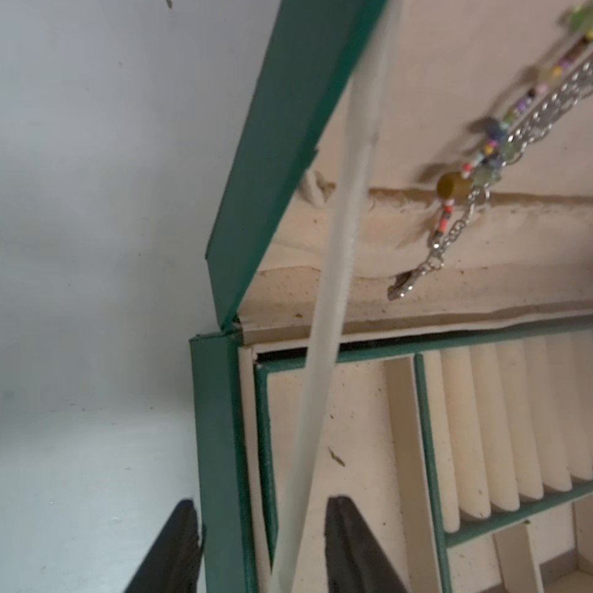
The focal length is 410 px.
Range to the jewelry box seen at (220, 461)? No need to be exact.
143 millimeters
distance left right from fingers to the jewelry box seen at (220, 461)? No need to be exact.
16 millimeters left
